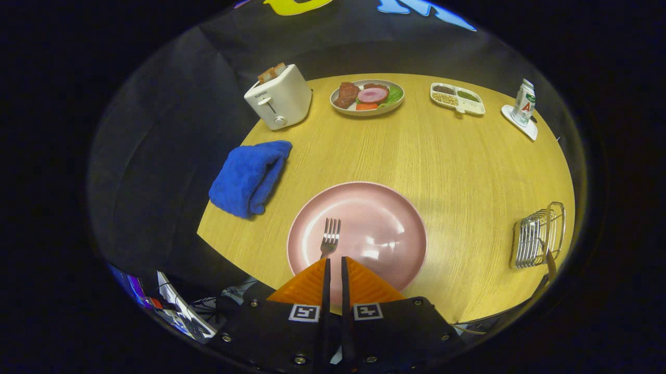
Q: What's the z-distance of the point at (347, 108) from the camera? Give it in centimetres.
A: 40.7 cm
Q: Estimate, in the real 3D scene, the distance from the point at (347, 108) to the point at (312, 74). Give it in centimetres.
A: 44.4 cm
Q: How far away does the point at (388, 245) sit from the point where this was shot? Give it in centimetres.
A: 23.1 cm
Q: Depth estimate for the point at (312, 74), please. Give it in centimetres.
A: 59.7 cm
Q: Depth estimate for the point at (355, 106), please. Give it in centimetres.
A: 40.0 cm
